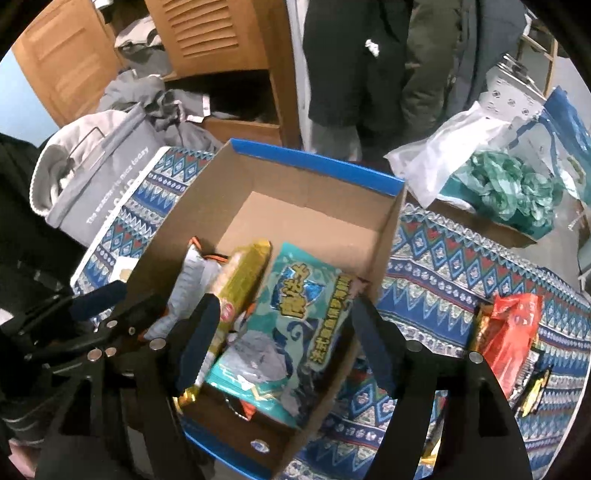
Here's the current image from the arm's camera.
How much distance separates the camera from the spot at 404,243? Answer in a sentence.
Seen from the camera, the spot at 404,243 lies at a depth of 29 cm.
How much farther from the camera is the spot at 172,166 than the spot at 288,377? Answer in a sentence.
The front-to-back separation from the spot at 288,377 back to the spot at 172,166 is 26 cm.
Determine whether the spot at 214,237 is located at a distance greater than 20 cm from the camera. True or false?
true
I wonder if the spot at 444,348 is further away from the camera than the spot at 413,66. True or false?
false
I'd like the distance from the camera to the spot at 340,367. Answer in a sentence.
The z-distance from the camera to the spot at 340,367 is 16 cm.
